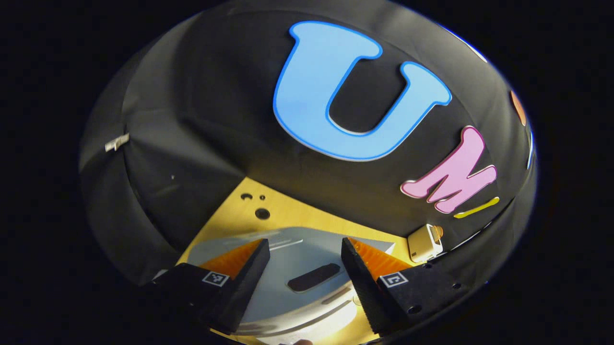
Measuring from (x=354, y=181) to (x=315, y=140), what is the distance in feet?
0.573

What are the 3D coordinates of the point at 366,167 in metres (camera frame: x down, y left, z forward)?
(-0.025, -0.149, 0.361)

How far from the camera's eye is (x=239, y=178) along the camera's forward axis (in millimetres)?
572

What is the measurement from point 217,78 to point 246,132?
0.587 feet

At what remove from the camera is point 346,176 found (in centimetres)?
40.4

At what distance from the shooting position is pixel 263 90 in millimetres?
258

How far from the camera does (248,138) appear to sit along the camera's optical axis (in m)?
0.367

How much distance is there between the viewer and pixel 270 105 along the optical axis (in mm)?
285

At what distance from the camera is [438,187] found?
33.6cm

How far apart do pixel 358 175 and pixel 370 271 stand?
0.331 meters

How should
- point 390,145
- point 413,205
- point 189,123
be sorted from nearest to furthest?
point 390,145, point 189,123, point 413,205

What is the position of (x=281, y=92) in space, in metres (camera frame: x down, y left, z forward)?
(-0.187, 0.049, 0.256)

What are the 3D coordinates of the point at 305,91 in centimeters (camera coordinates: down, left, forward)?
(-18.2, 0.3, 24.9)

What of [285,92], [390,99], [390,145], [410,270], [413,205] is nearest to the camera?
[410,270]

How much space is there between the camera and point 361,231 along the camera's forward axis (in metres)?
0.633

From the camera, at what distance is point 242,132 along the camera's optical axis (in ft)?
1.162

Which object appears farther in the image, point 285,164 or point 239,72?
point 285,164

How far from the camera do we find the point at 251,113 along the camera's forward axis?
0.306m

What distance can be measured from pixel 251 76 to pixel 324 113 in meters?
0.179

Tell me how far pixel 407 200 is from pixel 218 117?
0.623 m

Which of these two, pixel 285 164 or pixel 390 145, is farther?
pixel 285 164

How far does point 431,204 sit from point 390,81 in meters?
0.478

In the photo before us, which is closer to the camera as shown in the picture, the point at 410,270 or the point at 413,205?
the point at 410,270
